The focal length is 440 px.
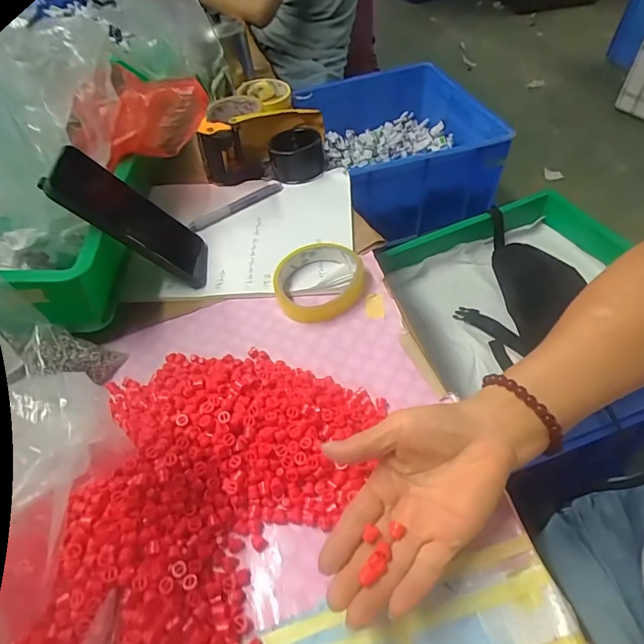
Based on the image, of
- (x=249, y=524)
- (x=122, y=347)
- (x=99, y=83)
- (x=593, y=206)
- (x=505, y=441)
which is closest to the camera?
(x=505, y=441)

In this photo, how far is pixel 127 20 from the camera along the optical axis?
0.71 metres

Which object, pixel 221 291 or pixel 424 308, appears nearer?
pixel 221 291

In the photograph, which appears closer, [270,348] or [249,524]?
[249,524]

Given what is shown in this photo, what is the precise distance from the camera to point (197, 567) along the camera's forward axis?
0.30 metres

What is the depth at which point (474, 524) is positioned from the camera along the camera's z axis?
25.6 cm

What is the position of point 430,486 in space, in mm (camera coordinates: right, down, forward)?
(69, 105, 280)

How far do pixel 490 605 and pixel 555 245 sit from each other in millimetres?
859

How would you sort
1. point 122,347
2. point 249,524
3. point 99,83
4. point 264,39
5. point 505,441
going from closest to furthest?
point 505,441
point 249,524
point 122,347
point 99,83
point 264,39

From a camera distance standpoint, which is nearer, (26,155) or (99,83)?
(26,155)

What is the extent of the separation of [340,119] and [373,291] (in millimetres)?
974

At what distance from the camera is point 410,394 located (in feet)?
1.23

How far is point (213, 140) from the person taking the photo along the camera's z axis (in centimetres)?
58.6

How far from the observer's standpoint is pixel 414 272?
86.9 centimetres

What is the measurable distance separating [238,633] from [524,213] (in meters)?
0.90

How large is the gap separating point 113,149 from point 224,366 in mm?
316

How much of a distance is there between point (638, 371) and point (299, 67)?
4.602ft

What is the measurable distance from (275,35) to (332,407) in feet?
4.82

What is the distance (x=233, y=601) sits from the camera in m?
0.29

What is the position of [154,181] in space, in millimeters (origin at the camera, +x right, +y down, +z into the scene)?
(-245, -206, 644)

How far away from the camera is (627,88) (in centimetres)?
216.0

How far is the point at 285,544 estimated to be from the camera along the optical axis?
0.31 m

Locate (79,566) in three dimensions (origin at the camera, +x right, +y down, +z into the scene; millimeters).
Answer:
(-158, 160, 287)
